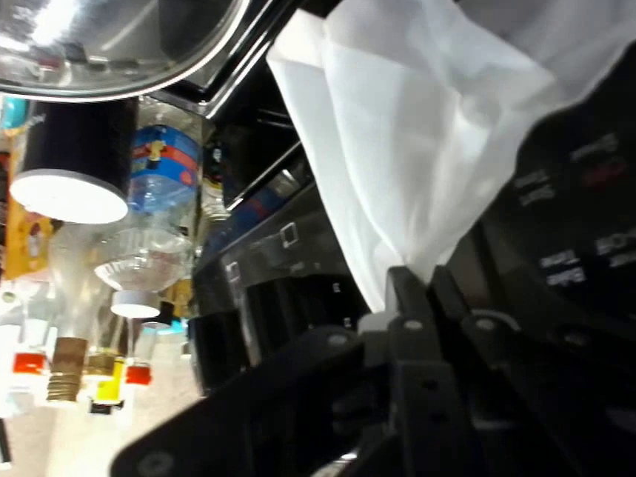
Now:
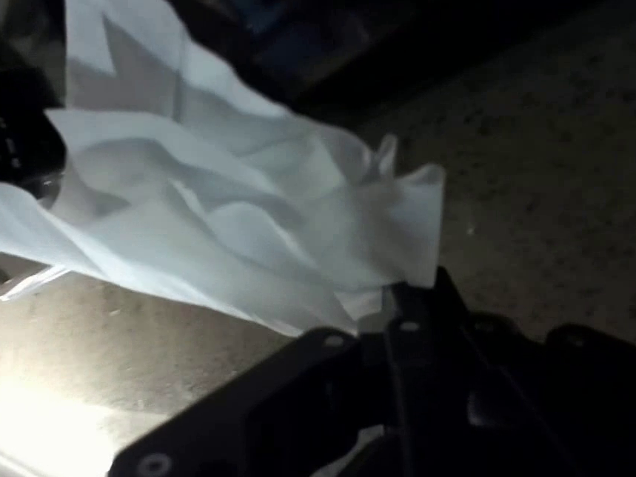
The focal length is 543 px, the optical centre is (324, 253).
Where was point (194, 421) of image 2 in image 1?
on the gripper
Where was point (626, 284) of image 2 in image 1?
out of view
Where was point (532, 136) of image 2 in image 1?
out of view
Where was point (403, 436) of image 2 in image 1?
on the gripper
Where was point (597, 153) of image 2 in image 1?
out of view
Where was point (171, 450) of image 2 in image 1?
on the gripper
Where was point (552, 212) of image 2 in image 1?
out of view
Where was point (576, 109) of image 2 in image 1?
out of view
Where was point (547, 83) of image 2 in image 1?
out of view
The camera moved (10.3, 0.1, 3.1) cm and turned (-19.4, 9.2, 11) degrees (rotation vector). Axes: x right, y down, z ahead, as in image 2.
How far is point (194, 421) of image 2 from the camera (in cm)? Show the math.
Same point in image 1: it moves with the camera, so can't triangulate
Depth by eye ~ 9.5 cm
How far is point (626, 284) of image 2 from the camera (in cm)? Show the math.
Same point in image 1: out of view, so can't triangulate
Depth by eye ~ 17.8 cm
